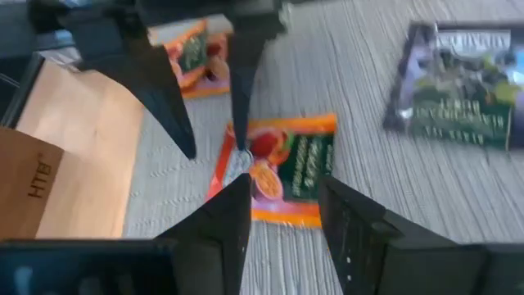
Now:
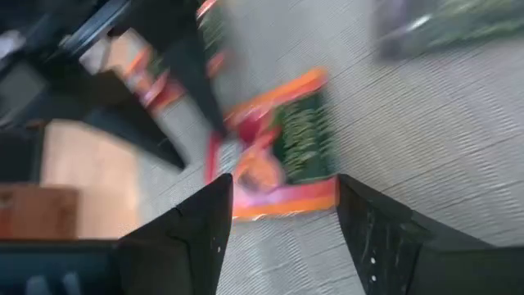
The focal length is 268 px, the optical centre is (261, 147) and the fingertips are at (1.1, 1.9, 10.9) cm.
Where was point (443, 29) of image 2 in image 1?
[435, 123]
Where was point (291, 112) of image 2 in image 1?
[303, 142]
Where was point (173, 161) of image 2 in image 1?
[185, 149]
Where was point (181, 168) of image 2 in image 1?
[188, 158]
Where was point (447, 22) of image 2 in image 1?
[439, 120]
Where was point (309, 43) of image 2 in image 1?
[334, 93]
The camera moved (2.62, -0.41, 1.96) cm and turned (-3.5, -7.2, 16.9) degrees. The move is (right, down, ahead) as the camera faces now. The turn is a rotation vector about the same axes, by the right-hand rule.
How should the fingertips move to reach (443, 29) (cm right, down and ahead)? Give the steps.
Same point in image 1: (435, 123)
Lens distortion: small
Without the rotation = (435, 123) rotated by (3.5, 7.2, -16.9) degrees = (471, 43)
Disparity in x = 471 − 443 = 28 px
Pixels from centre = 471 − 261 = 210 px
Depth = (focal length × move right − pixels from centre × move ahead) / disparity = (268 × 2.62 − 210 × 1.96) / 28 = (702.16 − 411.6) / 28 = 290.56 / 28 = 10.4 cm
Right of the camera ≈ 7.2 cm
Down from the camera ≈ -4.7 cm
Offset = (right, down, depth) − fingertips = (7.2, -4.7, 10.4) − (1.1, 1.9, 10.9) = (6.1, -6.6, -0.5) cm
If I closed now, would that point be between the fingertips? no
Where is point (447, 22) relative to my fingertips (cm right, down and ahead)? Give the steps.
Same point in image 1: (439, 120)
Lens distortion: small
Without the rotation = (439, 120) rotated by (3.5, 7.2, -16.9) degrees = (474, 38)
Disparity in x = 474 − 447 = 27 px
Pixels from centre = 474 − 261 = 213 px
Depth = (focal length × move right − pixels from centre × move ahead) / disparity = (268 × 2.62 − 213 × 1.96) / 27 = (702.16 − 417.48) / 27 = 284.68 / 27 = 10.5 cm
Right of the camera ≈ 7.4 cm
Down from the camera ≈ -5.0 cm
Offset = (right, down, depth) − fingertips = (7.4, -5.0, 10.5) − (1.1, 1.9, 10.9) = (6.3, -6.9, -0.4) cm
If I closed now, would that point be between the fingertips? no
